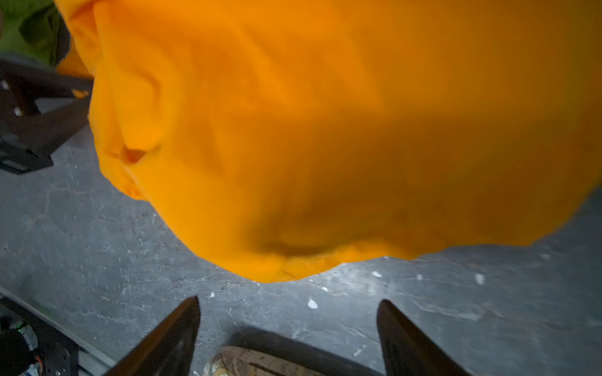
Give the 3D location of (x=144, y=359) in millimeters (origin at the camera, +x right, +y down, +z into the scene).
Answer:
(-42, 47, 61)

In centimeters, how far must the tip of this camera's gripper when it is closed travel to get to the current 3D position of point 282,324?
10.4

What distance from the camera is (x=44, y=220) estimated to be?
0.287 metres

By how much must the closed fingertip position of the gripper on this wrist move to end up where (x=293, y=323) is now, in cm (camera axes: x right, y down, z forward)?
(0.5, 5.6, 8.2)

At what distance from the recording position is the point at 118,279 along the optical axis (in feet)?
0.811

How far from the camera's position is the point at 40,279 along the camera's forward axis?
30.8 centimetres

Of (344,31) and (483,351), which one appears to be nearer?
(344,31)

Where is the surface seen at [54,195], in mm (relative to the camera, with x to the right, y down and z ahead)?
(-304, 8, 273)

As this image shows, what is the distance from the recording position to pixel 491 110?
0.109 m

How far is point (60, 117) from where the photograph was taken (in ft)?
0.587

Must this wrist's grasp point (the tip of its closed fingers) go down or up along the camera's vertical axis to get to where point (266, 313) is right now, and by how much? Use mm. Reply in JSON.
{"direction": "down", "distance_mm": 52}

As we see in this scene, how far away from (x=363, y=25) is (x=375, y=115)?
0.044 m

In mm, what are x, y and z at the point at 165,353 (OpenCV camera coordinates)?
(-40, 51, 69)

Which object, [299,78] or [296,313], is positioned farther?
[296,313]

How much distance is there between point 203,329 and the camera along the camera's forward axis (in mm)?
211

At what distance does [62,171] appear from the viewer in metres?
0.261

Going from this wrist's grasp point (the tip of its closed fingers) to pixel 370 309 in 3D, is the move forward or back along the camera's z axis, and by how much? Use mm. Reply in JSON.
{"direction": "forward", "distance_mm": 59}

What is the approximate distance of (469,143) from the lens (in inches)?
4.44

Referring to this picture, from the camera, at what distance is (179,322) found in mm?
77

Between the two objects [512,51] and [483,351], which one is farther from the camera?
[483,351]

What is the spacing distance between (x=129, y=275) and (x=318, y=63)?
0.280 meters

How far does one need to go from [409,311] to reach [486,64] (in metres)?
0.145

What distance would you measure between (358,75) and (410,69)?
0.089ft

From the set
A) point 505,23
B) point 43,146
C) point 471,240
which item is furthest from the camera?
point 43,146

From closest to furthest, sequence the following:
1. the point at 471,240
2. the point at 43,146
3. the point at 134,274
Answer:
the point at 471,240 → the point at 43,146 → the point at 134,274

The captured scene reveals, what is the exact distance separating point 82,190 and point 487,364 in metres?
0.403

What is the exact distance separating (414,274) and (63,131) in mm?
298
